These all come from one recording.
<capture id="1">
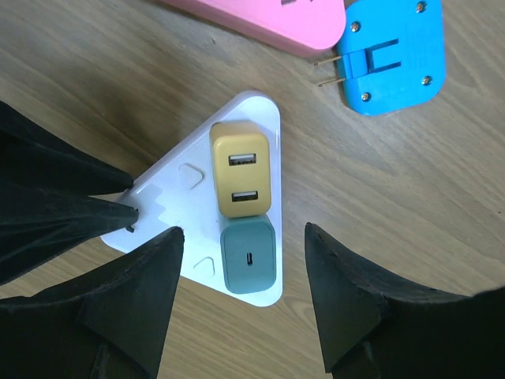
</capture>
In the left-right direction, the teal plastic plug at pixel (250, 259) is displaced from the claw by 3 mm right.
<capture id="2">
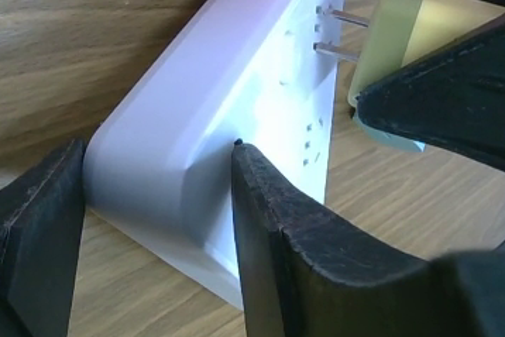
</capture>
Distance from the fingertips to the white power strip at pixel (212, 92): 22 mm.
